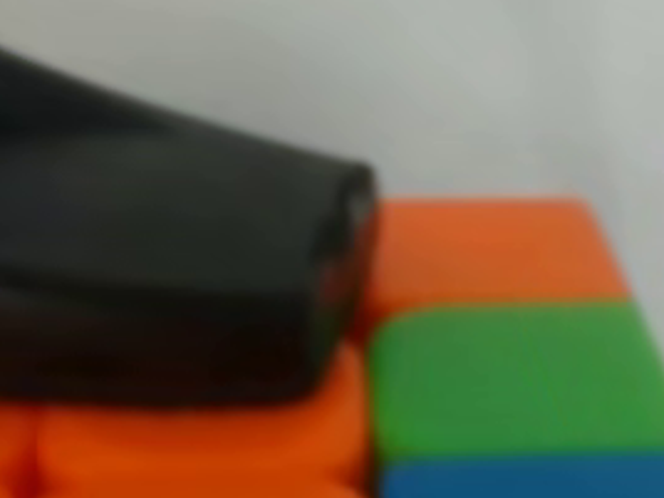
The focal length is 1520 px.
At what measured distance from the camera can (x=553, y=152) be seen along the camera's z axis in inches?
17.44

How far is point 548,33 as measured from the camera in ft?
1.42

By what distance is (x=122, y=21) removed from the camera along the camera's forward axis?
0.66 m

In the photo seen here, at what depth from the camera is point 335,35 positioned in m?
0.52

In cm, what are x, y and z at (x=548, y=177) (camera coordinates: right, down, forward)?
(6.4, -2.1, 44.6)

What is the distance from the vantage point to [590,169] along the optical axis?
431 millimetres

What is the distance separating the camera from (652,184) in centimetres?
41.2

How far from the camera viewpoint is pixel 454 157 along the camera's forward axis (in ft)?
1.58

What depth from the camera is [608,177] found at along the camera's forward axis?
0.42m

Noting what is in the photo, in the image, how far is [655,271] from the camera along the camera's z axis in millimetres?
418
